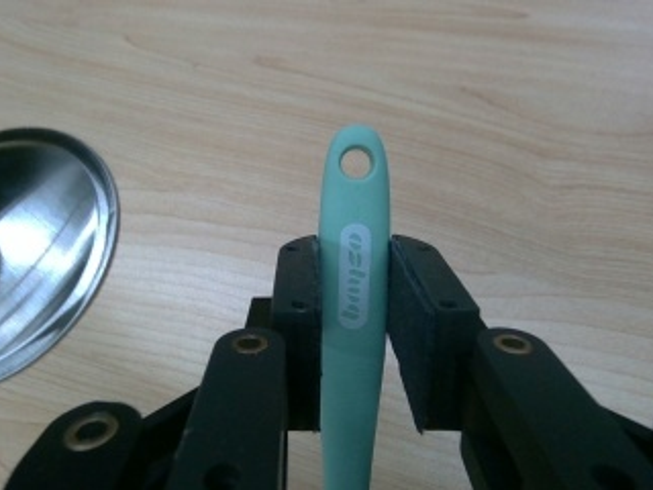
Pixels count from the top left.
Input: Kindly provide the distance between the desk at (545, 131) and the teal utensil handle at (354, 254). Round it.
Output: 0.16 m
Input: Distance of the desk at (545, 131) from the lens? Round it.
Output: 0.22 m
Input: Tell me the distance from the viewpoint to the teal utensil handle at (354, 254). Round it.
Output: 0.10 m
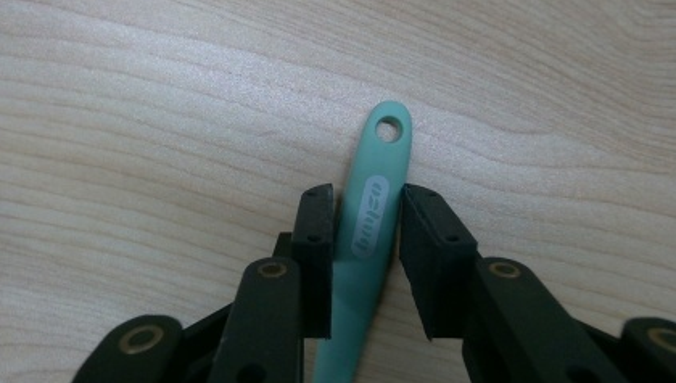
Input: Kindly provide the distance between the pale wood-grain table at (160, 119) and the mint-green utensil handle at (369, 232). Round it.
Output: 0.07 m
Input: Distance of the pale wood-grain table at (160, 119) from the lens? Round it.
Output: 0.11 m
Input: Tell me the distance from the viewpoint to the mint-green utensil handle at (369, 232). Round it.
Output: 0.09 m
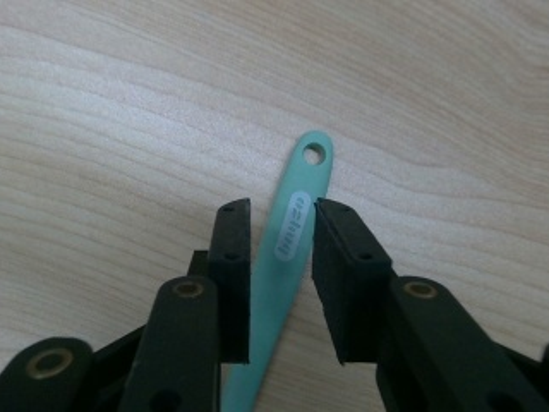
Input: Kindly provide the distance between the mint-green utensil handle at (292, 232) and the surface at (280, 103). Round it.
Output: 0.05 m
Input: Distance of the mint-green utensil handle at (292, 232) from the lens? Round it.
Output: 0.13 m
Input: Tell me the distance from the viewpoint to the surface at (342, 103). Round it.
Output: 0.14 m
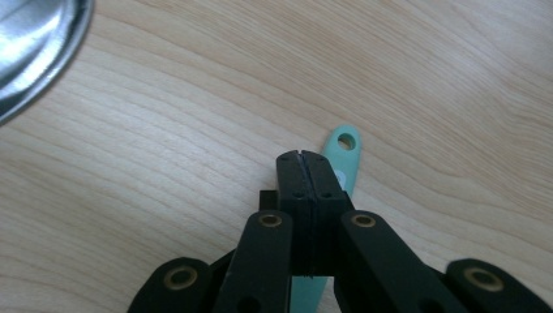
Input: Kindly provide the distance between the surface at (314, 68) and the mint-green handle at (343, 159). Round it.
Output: 0.05 m
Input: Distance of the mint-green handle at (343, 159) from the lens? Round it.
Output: 0.12 m
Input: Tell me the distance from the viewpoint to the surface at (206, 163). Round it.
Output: 0.12 m
